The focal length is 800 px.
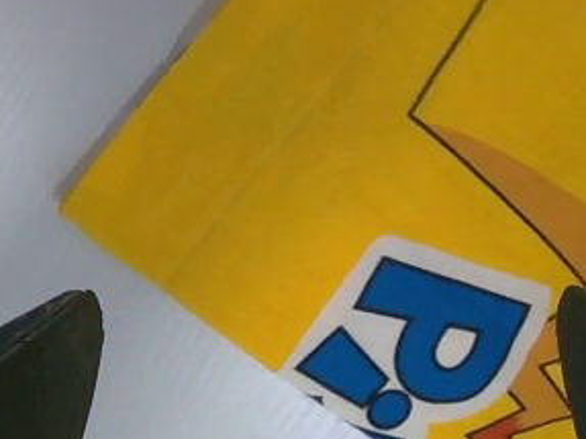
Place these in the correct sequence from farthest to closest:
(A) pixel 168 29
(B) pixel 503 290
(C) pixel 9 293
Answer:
1. (B) pixel 503 290
2. (C) pixel 9 293
3. (A) pixel 168 29

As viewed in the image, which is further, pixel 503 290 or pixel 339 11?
pixel 503 290

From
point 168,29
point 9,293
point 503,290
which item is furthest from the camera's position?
point 503,290

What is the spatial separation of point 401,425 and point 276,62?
0.488 ft

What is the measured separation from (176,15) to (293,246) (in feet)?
0.29

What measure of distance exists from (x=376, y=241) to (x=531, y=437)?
112 millimetres

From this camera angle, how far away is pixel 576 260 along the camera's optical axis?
29.8 centimetres

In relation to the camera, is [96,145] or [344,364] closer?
[96,145]

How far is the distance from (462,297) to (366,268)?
40 mm

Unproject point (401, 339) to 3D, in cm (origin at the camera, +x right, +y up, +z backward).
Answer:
(4.1, -4.5, -30.0)

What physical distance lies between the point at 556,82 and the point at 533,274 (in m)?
0.07

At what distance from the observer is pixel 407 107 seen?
0.891 ft

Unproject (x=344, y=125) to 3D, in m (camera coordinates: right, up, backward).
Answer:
(0.017, 0.032, -0.270)

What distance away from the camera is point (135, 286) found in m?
0.28

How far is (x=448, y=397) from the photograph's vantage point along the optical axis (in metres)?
0.31

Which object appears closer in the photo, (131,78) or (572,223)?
(131,78)

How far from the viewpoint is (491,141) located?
0.28 meters

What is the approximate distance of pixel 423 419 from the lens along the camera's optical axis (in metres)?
0.31

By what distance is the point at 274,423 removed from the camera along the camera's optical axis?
305 millimetres

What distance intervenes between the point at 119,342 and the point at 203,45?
0.357 ft

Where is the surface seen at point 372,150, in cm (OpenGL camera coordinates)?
(2.8, 2.4, -27.5)

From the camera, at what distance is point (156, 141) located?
0.866ft

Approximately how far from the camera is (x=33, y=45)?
0.25m
